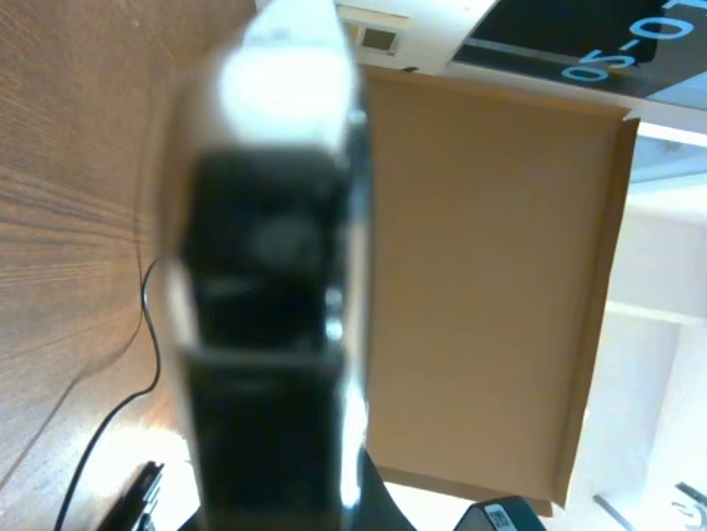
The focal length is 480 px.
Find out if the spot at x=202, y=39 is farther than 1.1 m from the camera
No
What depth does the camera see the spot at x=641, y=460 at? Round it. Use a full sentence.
The distance from the camera to the spot at x=641, y=460 is 2.5 m.
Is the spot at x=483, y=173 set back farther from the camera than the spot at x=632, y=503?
No
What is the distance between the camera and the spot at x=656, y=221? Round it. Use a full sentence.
The image puts the spot at x=656, y=221 at a depth of 2.3 m.
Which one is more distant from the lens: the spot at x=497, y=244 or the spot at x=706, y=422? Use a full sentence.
Seen from the camera, of the spot at x=497, y=244 and the spot at x=706, y=422 the further one is the spot at x=706, y=422.
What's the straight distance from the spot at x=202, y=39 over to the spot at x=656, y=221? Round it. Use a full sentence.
The spot at x=202, y=39 and the spot at x=656, y=221 sit about 2.3 m from each other.
